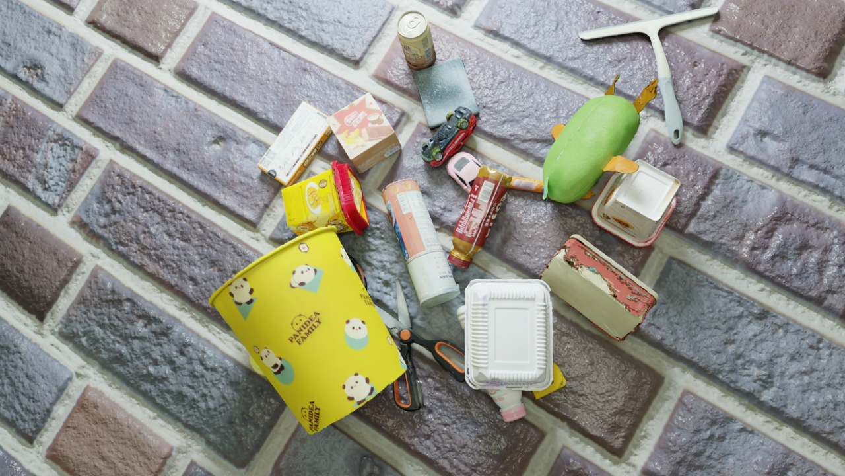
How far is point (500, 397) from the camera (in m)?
0.954
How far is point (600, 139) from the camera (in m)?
0.944
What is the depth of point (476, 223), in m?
0.998
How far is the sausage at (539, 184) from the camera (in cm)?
105.4
